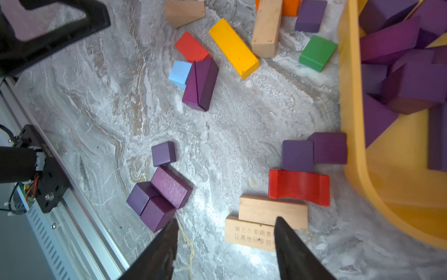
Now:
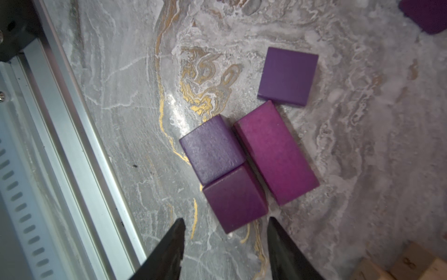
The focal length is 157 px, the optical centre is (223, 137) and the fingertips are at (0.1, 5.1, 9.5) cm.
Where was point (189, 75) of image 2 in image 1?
[132, 170]
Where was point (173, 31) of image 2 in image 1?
[121, 156]
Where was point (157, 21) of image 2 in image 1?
[114, 155]
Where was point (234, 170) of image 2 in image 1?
[148, 202]
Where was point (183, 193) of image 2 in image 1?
[145, 229]
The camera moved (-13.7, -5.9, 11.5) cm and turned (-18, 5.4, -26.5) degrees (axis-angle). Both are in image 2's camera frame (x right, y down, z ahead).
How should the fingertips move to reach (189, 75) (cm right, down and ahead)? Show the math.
In image 1: (132, 170)
Lens distortion: small
Corrected for the turn = (132, 170) rotated by (18, -5.4, 26.5) degrees = (115, 71)
Shift in x = 115 - 189 = -74 px
Pixels from centre = 115 - 223 = -108 px
Depth = (focal length * move right - pixels from centre * move ahead) / shift = (157 * (-13.7) - (-108) * 11.5) / (-74) = (-2150.9 - (-1242)) / (-74) = -908.9 / (-74) = 12.3 cm
Right of the camera ≈ -2.7 cm
Down from the camera ≈ -4.5 cm
From the fingertips = (right, down, depth) - fingertips = (-2.7, -4.5, 12.3) - (0.1, 5.1, 9.5) = (-2.8, -9.6, 2.8) cm
If I closed now, would that point be between the fingertips? no
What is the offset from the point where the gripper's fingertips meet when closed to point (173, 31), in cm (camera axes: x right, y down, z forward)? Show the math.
In image 1: (121, 156)
Lens distortion: small
Corrected for the turn = (121, 156) rotated by (18, -5.4, 26.5) degrees = (106, 49)
Shift in x = 106 - 173 = -67 px
Pixels from centre = 106 - 223 = -117 px
Depth = (focal length * move right - pixels from centre * move ahead) / shift = (157 * (-13.7) - (-117) * 11.5) / (-67) = (-2150.9 - (-1345.5)) / (-67) = -805.4 / (-67) = 12.0 cm
Right of the camera ≈ -3.8 cm
Down from the camera ≈ -7.5 cm
From the fingertips = (right, down, depth) - fingertips = (-3.8, -7.5, 12.0) - (0.1, 5.1, 9.5) = (-3.9, -12.6, 2.5) cm
If I closed now, would that point be between the fingertips? no
